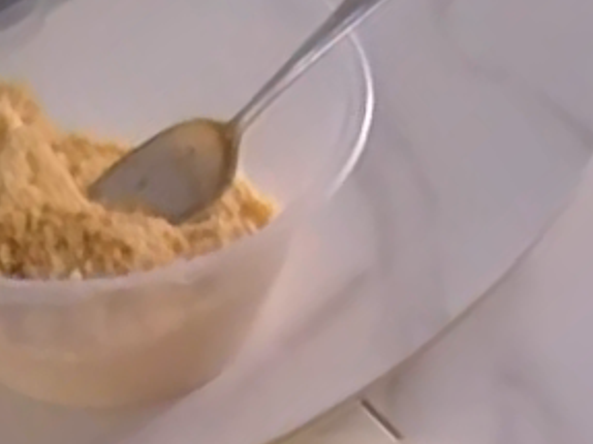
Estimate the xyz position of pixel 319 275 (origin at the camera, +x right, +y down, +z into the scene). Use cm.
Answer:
(0.8, 1.9, 43.5)

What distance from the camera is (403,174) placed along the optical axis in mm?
482

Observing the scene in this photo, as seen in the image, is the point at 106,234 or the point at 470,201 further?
the point at 470,201

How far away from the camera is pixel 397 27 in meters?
0.552

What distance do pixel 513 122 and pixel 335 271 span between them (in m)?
0.115

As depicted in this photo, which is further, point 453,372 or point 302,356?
point 453,372

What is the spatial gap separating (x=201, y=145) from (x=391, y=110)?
0.340ft

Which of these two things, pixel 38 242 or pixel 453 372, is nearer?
pixel 38 242

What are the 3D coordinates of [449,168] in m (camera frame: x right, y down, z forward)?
(0.059, -0.021, 0.485)

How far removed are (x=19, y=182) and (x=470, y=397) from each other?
17.8 cm

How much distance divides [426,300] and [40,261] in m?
0.140

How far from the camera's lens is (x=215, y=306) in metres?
0.365

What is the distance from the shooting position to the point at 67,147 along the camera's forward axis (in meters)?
0.462

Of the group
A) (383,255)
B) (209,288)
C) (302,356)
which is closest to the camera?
(209,288)

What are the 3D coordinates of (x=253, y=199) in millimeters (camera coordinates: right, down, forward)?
(-16, -8, 445)

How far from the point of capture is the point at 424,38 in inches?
21.60

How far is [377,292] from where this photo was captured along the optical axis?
0.440 metres

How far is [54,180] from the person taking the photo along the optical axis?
1.344 feet

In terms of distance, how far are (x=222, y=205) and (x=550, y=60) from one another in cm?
17.0

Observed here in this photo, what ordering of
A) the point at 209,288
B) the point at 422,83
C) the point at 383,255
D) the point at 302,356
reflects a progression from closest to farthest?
the point at 209,288, the point at 302,356, the point at 383,255, the point at 422,83

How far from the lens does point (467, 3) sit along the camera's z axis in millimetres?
560

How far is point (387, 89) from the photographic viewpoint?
20.45 inches

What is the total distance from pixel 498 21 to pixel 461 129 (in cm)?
6.9
